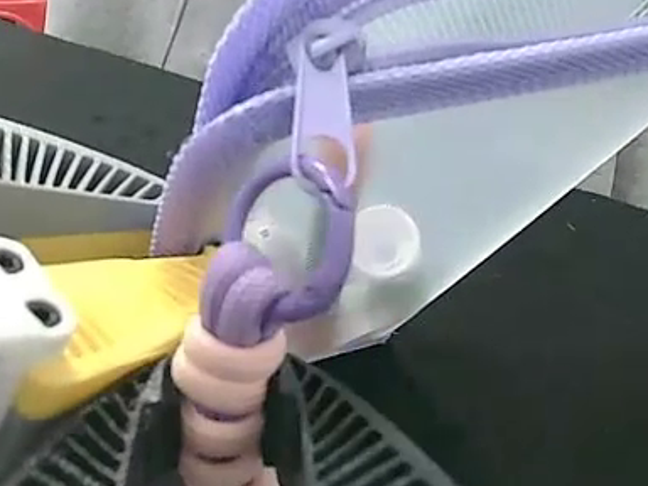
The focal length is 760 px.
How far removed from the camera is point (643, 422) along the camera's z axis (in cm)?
28.7

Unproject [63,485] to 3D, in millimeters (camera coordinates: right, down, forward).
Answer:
(-33, 30, 94)

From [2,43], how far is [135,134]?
0.540ft

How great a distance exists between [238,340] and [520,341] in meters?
0.22

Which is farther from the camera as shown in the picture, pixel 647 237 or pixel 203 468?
pixel 647 237

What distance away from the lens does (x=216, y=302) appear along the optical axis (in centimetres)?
11.5

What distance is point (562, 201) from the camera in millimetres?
397

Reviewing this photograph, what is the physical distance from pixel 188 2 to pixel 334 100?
1.662 feet

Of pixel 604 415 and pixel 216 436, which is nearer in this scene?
pixel 216 436

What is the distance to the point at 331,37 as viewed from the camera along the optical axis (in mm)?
125

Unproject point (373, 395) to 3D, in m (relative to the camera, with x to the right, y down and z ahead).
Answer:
(0.019, 0.057, 0.289)

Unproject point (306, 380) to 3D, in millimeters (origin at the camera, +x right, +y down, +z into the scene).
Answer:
(-3, 22, 123)

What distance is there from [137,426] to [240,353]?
19mm

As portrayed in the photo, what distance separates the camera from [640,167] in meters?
0.58

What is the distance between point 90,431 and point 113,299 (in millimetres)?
32

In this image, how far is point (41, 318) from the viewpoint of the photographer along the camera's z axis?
106mm

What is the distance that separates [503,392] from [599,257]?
102mm

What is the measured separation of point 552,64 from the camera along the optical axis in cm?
13.3

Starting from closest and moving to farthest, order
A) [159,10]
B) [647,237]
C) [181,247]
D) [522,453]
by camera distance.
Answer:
1. [181,247]
2. [522,453]
3. [647,237]
4. [159,10]

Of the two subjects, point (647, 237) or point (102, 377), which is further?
point (647, 237)

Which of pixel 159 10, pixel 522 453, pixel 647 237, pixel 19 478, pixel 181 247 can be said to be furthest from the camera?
pixel 159 10

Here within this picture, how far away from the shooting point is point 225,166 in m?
0.14

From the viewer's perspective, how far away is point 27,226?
0.520 ft
